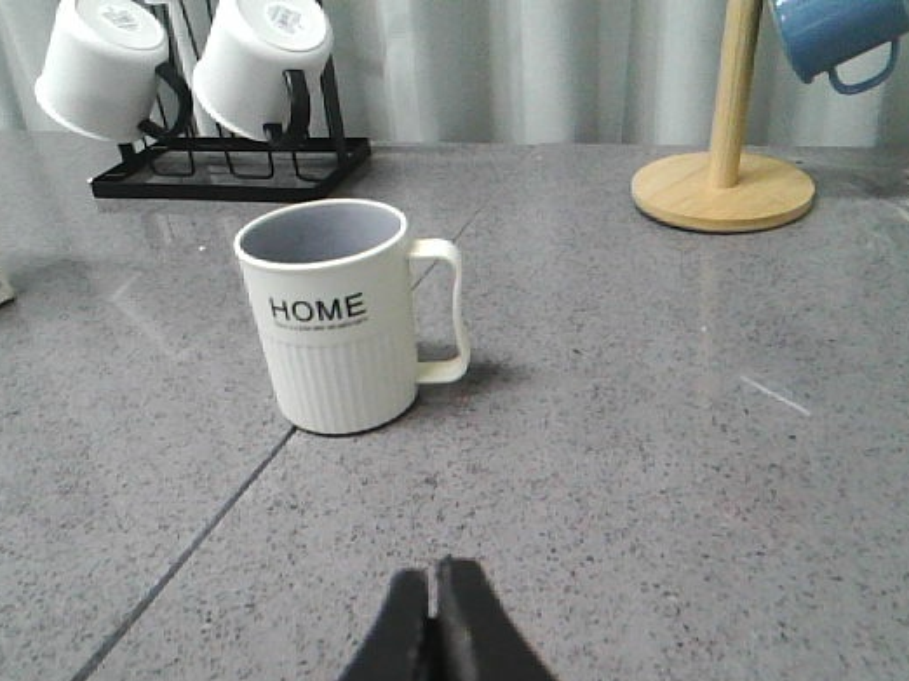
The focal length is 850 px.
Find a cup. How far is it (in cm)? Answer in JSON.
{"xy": [323, 239], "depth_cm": 43.1}
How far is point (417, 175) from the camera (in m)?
0.751
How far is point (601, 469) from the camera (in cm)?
38.4
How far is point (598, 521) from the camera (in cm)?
35.6
